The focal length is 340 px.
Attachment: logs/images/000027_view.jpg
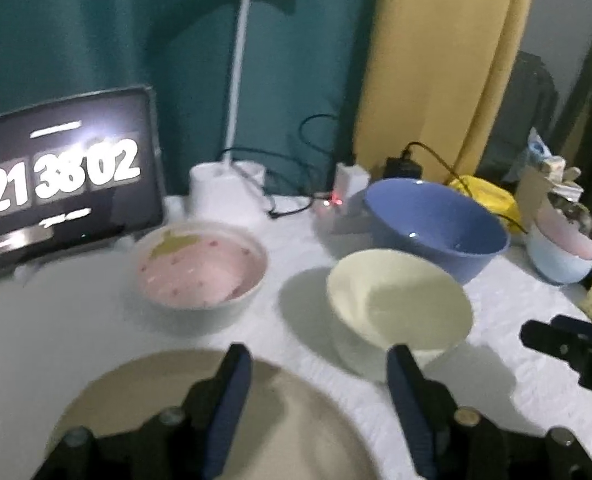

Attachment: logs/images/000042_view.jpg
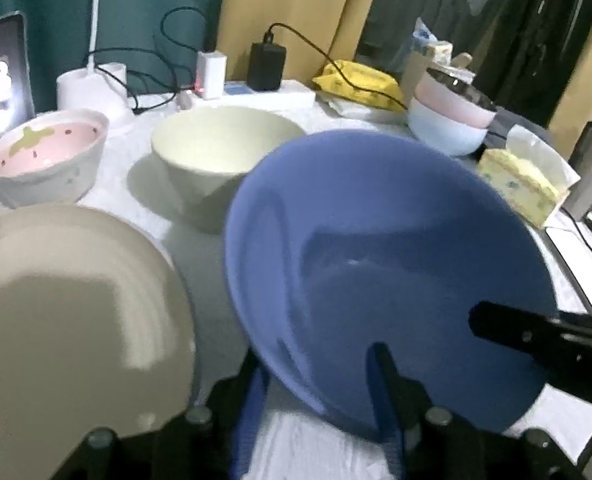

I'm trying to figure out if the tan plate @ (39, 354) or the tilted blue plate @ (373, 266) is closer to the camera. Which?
The tan plate is in front.
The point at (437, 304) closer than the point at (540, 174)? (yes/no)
Yes.
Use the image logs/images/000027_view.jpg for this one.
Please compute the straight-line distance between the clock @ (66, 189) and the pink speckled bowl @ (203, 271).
Estimated: 18.9cm.
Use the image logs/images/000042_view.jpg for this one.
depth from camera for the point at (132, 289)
Roughly 17.5cm.
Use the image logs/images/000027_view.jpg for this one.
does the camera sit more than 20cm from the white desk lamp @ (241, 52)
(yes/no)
Yes.
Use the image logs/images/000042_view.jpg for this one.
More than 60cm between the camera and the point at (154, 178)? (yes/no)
No.
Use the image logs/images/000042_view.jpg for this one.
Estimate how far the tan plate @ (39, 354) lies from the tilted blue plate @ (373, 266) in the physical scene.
Roughly 21.6cm.
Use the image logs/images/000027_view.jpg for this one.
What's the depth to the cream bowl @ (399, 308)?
Roughly 30.1cm.
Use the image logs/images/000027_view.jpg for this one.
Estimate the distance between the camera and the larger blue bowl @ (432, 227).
That's 40.3cm.
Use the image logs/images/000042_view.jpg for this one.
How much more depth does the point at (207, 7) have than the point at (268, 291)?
The point at (207, 7) is 23.3cm farther back.
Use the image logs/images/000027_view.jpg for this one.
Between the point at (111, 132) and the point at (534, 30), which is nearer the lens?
The point at (111, 132) is closer.
